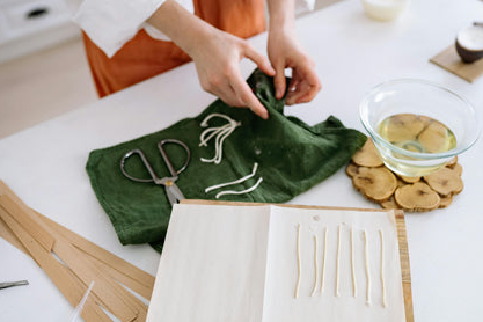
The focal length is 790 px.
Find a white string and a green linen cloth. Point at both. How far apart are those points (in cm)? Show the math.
White string: pixel (382, 268), depth ≈ 98.9 cm
Green linen cloth: pixel (241, 149), depth ≈ 116.5 cm
Gap in the image plane ≈ 25.0 cm
Depth gap = 116.5 - 98.9 = 17.6 cm
Straight-line distance = √(gap in the image plane² + depth gap²) = √(25.0² + 17.6²) = 30.6 cm
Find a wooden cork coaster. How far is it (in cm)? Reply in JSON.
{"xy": [403, 185], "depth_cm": 112.3}
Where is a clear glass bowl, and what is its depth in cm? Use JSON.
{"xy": [424, 107], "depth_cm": 119.6}
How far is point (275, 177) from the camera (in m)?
1.126
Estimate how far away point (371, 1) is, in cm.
139.3
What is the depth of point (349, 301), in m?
0.959
